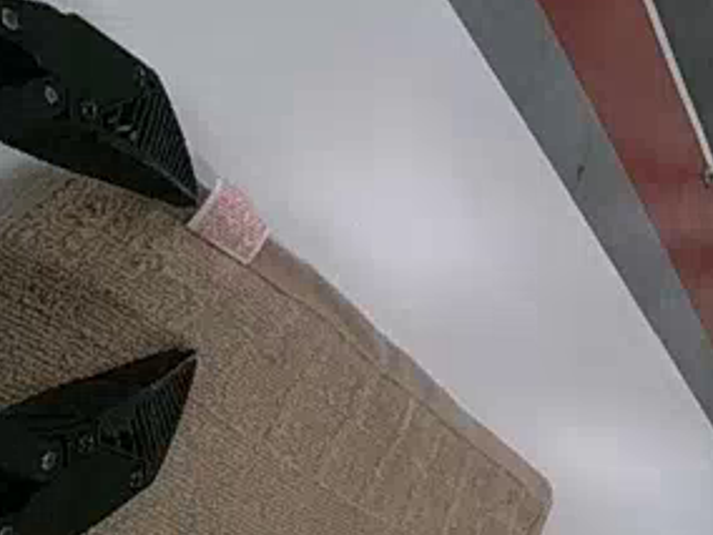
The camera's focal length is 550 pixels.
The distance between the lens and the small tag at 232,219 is 8.1 in.
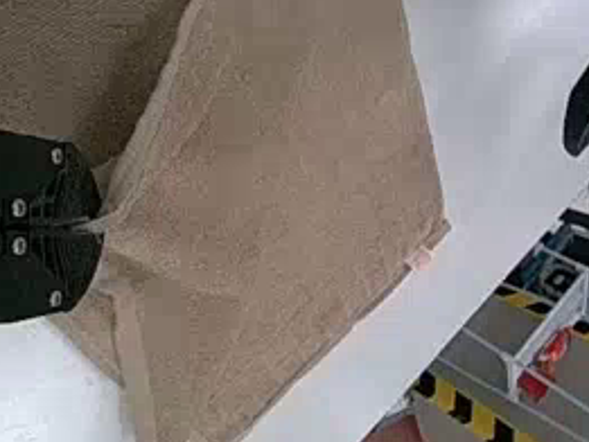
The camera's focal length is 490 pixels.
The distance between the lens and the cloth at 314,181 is 15.3 in.
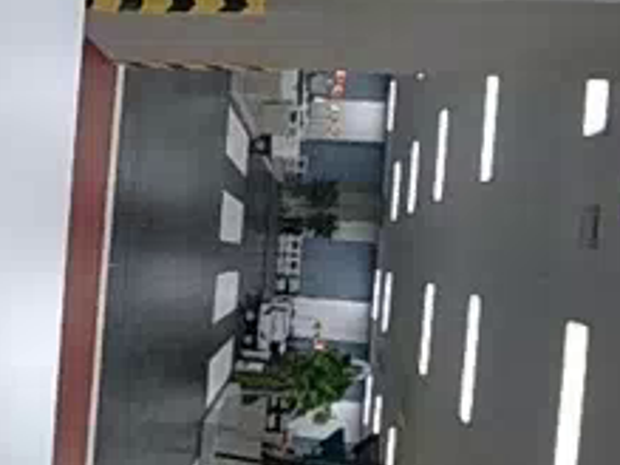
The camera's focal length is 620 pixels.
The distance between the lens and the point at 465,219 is 289.4 in.
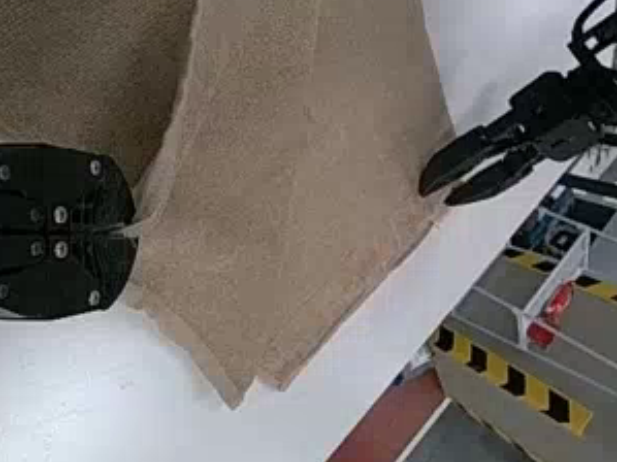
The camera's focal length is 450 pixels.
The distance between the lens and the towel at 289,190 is 14.8 in.
